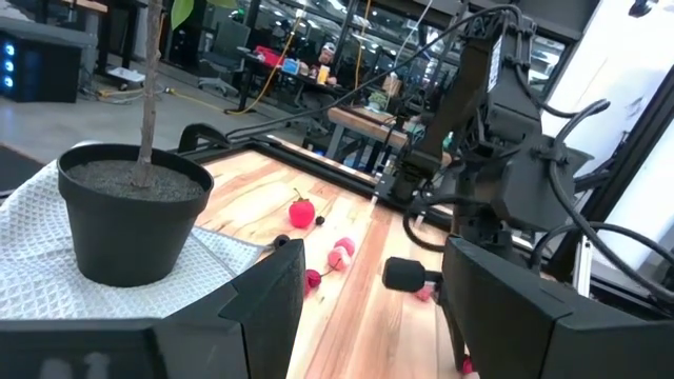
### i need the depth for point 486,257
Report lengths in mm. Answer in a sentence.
Relative to the camera, point 486,257 sits at a depth of 88 mm.

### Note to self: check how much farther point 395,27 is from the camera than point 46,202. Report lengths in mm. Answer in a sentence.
How much farther point 395,27 is than point 46,202 from the camera: 3796 mm.

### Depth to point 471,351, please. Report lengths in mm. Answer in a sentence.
From where the picture was taken, point 471,351 is about 88 mm away.

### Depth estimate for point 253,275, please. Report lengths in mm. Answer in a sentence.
The distance between the lens and point 253,275 is 78 mm.

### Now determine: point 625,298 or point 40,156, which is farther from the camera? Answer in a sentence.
Given point 625,298 and point 40,156, the farther one from the lens is point 40,156.

